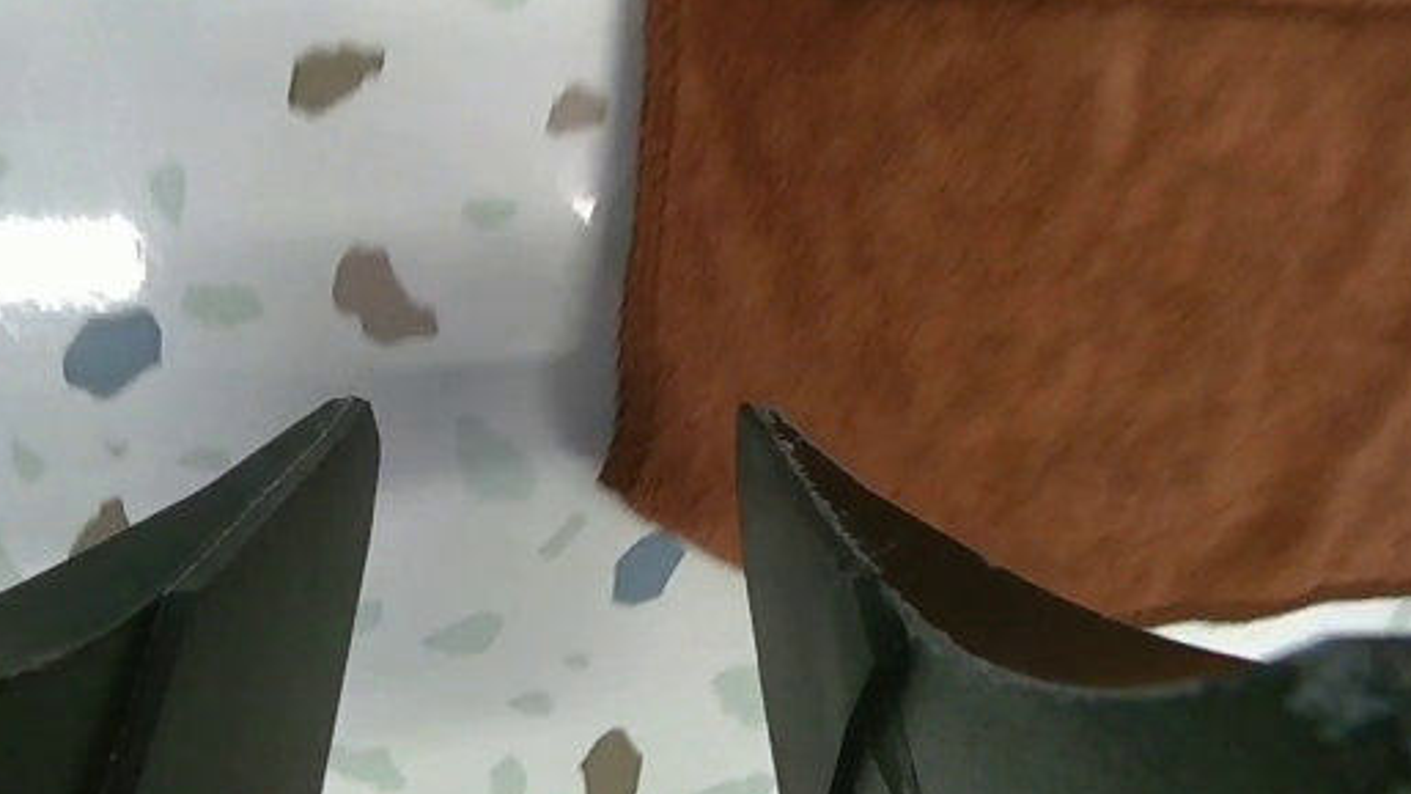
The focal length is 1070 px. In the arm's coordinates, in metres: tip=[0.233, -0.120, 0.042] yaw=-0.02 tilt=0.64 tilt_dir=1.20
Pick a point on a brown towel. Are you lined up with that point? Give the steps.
Brown towel: at (1060, 105)
Spot straight below the gripper: (509, 344)
Error right in the image: about 0.100 m
Error up in the image: about 0.038 m
Image right, in the arm's axes = (cos(yaw), sin(yaw)) = (cos(-0.02), sin(-0.02)) = (1.000, -0.020)
Image up, in the arm's axes = (-sin(yaw), cos(yaw)) = (0.020, 1.000)
Move = error right * image right + error up * image up = 0.100 * (1.000, -0.020) + 0.038 * (0.020, 1.000) = (0.101, 0.036) m
Target = tip + move = (0.233, -0.120) + (0.101, 0.036) = (0.334, -0.084) m
Length of the move = sqrt(0.101^2 + 0.036^2) = 0.107 m
Lined up (within 0.02 m)? 0.107 >= 0.02, so no
